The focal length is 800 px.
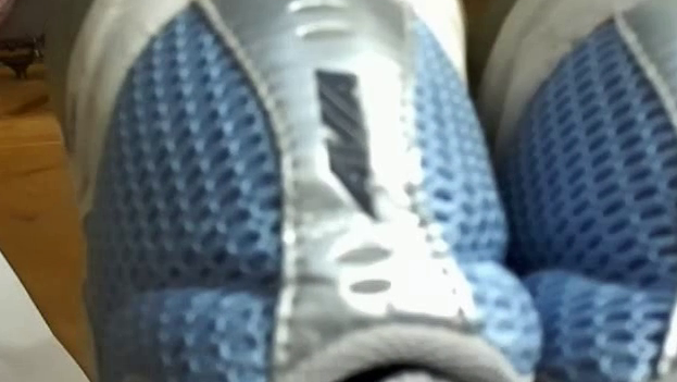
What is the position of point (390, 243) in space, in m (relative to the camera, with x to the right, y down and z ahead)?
(0.007, 0.007, 0.102)

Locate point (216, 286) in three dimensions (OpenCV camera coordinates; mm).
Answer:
(-16, 12, 102)

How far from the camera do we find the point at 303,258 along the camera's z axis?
0.100 metres

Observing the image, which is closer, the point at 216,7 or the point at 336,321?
the point at 336,321

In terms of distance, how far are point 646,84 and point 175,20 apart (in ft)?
0.229

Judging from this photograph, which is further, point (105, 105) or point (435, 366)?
point (105, 105)

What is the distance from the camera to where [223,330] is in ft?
0.320

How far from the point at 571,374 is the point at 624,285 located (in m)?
0.015

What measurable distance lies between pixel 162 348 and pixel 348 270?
26mm

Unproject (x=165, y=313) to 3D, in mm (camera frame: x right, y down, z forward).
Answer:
(-22, 16, 102)

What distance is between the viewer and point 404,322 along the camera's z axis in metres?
0.096

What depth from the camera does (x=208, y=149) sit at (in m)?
0.109

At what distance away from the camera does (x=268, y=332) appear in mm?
97

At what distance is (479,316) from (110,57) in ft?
0.221

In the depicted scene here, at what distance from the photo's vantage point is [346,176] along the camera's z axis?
0.346ft

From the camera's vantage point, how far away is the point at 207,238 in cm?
10.4

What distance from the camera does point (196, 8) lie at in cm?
11.8

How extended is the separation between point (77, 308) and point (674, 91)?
0.489 metres

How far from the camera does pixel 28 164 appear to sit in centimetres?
51.1

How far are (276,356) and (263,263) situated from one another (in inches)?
0.48
